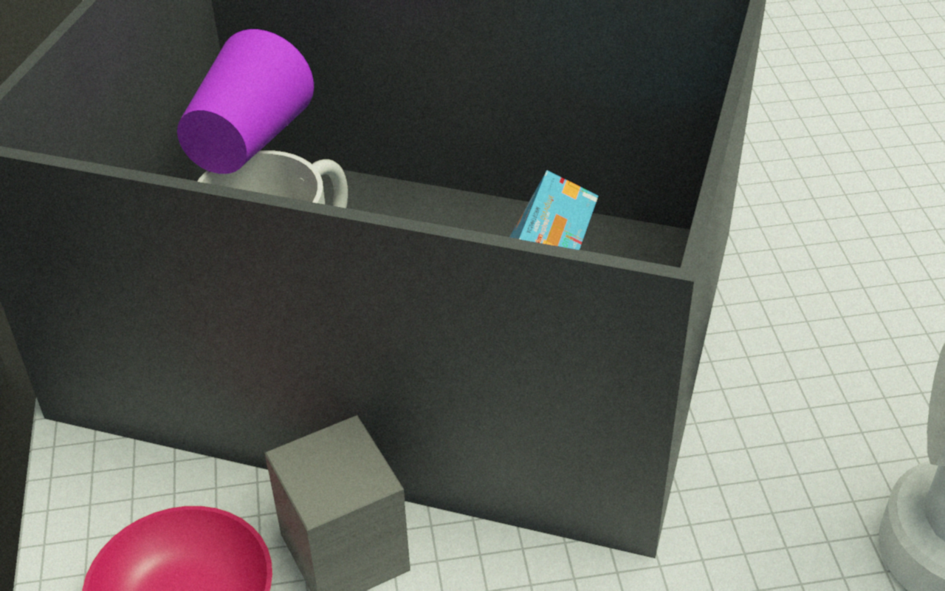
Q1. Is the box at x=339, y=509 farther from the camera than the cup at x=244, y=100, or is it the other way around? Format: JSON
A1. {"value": "cup"}

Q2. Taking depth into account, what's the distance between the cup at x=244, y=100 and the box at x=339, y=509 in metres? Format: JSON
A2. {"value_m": 0.289}

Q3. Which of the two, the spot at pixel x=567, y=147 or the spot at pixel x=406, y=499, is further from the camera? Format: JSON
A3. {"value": "spot at pixel x=567, y=147"}

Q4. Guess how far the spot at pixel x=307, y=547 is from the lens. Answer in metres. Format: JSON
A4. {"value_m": 0.690}

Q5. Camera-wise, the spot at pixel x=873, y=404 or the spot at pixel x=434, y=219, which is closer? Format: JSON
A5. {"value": "spot at pixel x=873, y=404"}

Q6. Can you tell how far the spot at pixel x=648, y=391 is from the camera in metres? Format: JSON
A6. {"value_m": 0.654}

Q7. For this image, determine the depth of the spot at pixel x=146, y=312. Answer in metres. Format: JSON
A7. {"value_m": 0.728}

